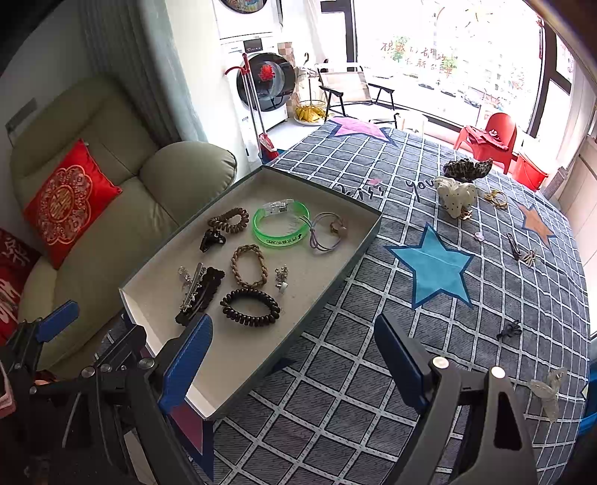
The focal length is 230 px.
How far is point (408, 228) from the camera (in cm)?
29.0
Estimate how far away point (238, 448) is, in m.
0.155
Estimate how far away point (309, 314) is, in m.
0.205
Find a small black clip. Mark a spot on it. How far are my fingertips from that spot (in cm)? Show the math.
Where the fingertips would meet: at (293, 318), depth: about 12.9 cm
Small black clip: at (212, 236), depth: about 29.5 cm
Forward = object depth - fingertip depth = 29.5 - 12.9 = 16.6 cm
Right of the fingertips: about -10.8 cm
Down from the fingertips: about -6.1 cm
Distance = sqrt(forward^2 + right^2 + down^2) = sqrt(16.6^2 + (-10.8)^2 + (-6.1)^2) = 20.7 cm
